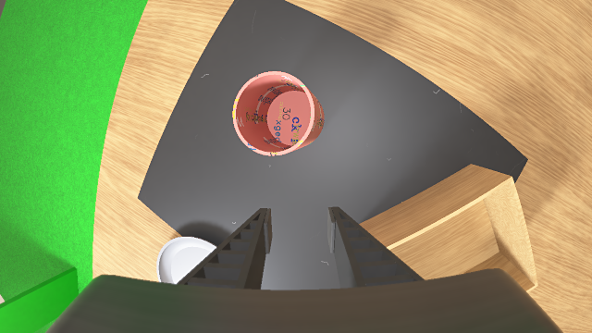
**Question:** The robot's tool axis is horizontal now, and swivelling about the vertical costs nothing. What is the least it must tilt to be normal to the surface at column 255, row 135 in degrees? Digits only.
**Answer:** 1

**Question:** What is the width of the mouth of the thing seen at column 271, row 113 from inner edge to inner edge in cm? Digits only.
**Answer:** 6.0

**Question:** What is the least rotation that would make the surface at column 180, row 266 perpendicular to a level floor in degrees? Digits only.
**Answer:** 90

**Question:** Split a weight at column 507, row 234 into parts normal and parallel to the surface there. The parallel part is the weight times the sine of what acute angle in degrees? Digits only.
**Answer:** 90

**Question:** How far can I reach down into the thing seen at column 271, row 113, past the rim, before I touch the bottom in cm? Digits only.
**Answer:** 8.0

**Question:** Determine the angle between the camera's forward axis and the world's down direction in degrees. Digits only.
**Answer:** 13

